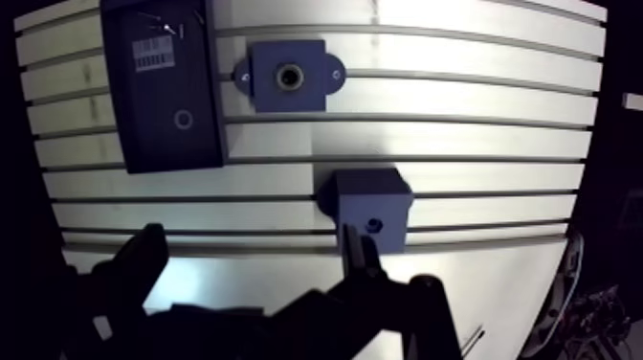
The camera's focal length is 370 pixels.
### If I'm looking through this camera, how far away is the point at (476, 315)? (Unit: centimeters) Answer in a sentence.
Looking through the camera, the point at (476, 315) is about 53.2 cm away.

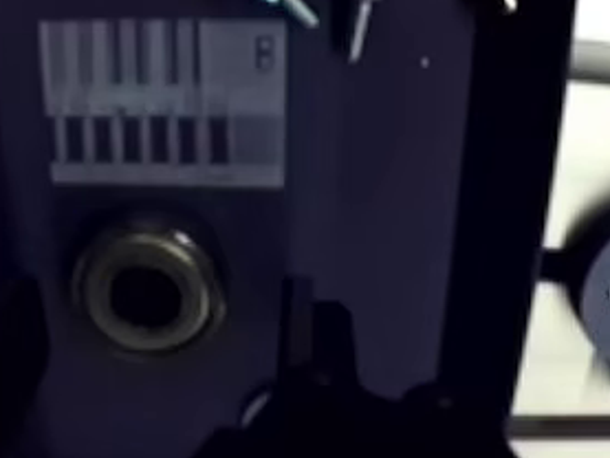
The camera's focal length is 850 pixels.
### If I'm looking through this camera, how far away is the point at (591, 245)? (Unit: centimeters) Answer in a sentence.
Looking through the camera, the point at (591, 245) is about 18.6 cm away.

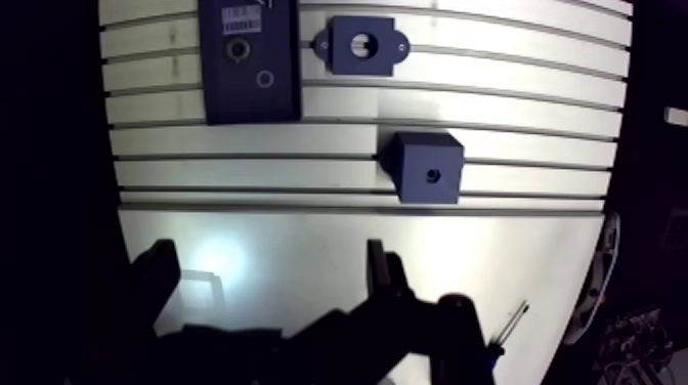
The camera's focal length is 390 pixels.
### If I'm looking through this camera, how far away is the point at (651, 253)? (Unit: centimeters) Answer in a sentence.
Looking through the camera, the point at (651, 253) is about 173.9 cm away.

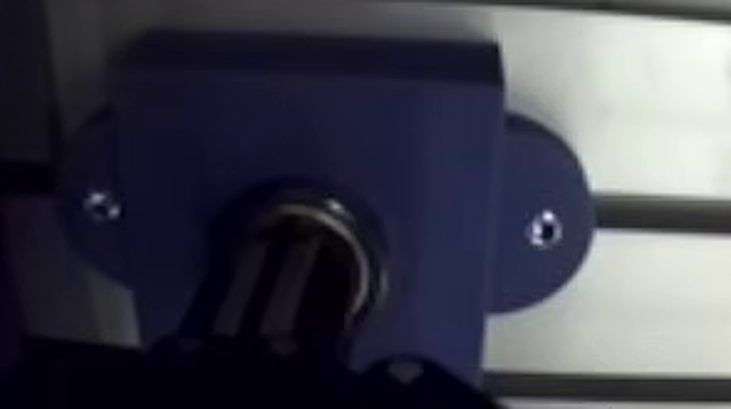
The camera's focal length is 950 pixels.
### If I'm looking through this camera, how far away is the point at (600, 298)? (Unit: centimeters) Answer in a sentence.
Looking through the camera, the point at (600, 298) is about 21.6 cm away.

